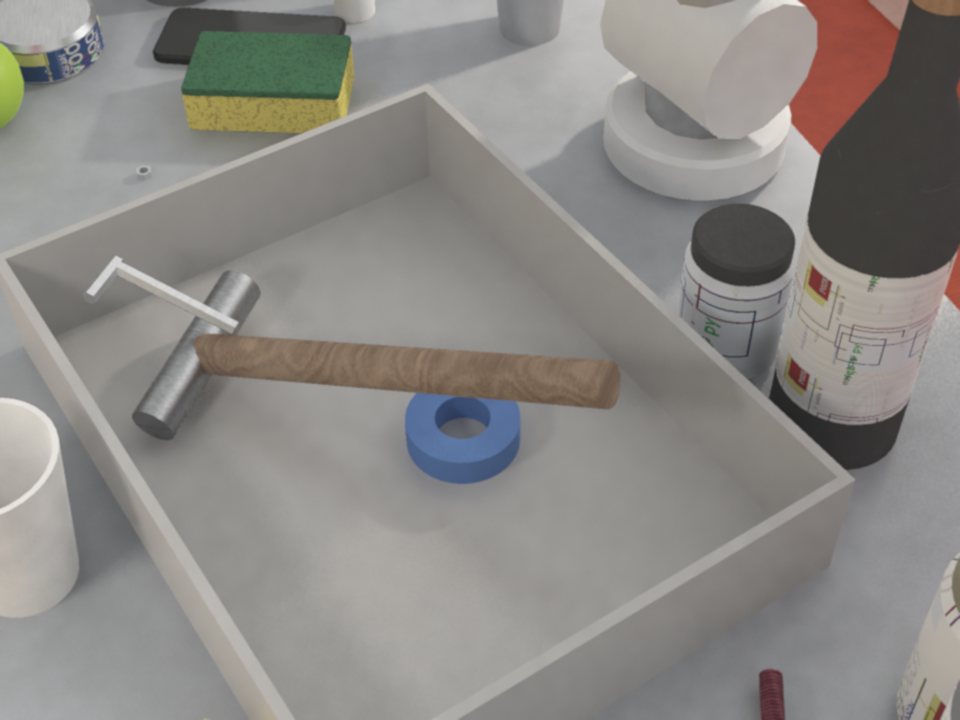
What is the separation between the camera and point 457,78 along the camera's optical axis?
105.0 cm

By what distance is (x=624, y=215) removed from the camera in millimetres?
941

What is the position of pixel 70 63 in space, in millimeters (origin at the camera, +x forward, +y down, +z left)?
(1043, -222, 307)

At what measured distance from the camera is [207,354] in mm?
806

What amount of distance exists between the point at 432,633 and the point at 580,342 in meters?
0.224

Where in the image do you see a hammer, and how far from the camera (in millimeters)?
[357,367], 752 millimeters

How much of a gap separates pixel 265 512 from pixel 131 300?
195 millimetres

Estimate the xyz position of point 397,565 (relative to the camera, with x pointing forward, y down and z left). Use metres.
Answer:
(0.746, 0.110, 0.044)

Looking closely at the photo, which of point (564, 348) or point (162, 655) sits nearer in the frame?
point (162, 655)

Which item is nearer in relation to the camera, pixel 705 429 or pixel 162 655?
pixel 162 655

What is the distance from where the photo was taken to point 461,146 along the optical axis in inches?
35.53

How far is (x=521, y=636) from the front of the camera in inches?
28.14

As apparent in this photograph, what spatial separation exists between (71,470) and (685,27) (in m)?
0.462

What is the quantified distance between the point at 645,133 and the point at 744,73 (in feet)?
0.288

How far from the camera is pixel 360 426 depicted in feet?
2.666

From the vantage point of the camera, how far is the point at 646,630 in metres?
0.660

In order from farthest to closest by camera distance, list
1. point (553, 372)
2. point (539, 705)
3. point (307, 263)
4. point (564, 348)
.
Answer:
point (307, 263), point (564, 348), point (553, 372), point (539, 705)

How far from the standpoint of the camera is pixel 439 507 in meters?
0.772
